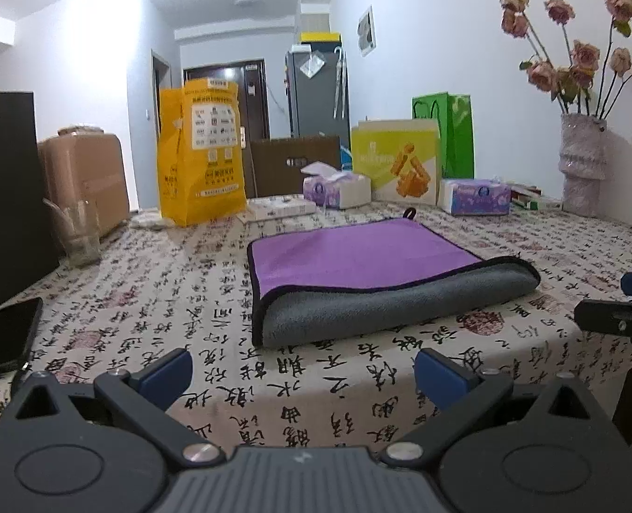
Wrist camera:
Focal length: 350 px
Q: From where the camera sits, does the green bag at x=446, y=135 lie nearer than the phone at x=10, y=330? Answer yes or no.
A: no
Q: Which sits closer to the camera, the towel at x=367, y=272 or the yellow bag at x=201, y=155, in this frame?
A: the towel
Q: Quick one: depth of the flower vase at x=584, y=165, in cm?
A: 60 centimetres
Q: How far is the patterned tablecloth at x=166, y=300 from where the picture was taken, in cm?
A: 36 centimetres
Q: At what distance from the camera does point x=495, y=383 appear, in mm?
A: 84 millimetres
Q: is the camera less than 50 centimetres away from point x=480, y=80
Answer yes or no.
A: no
